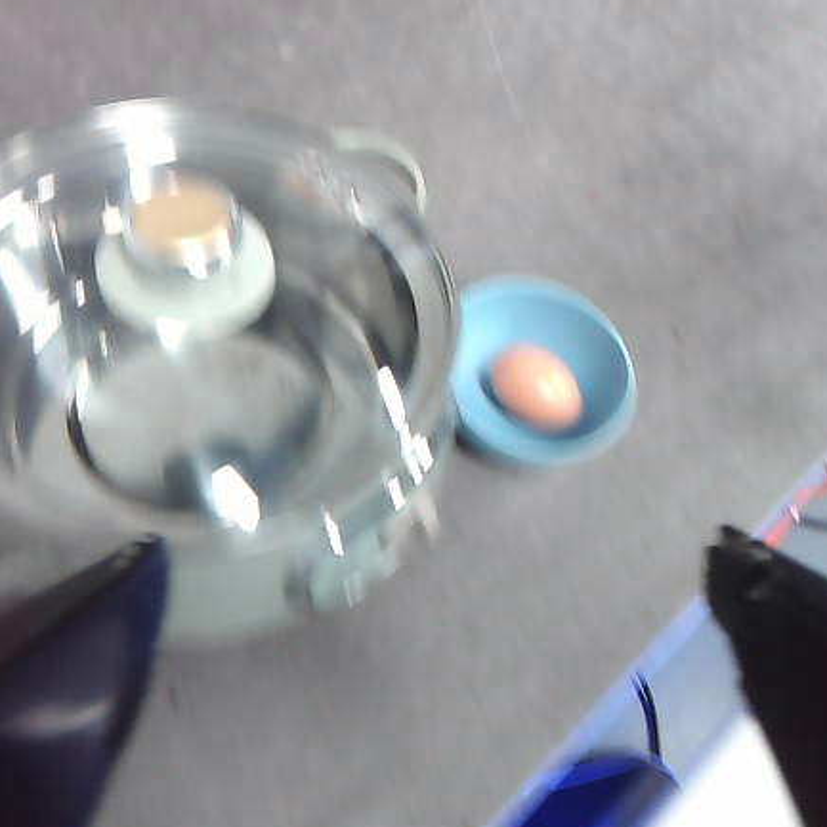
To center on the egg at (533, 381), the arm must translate right.
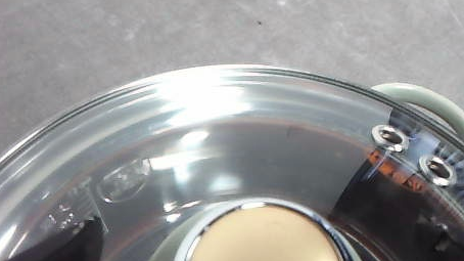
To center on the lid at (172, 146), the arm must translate left.
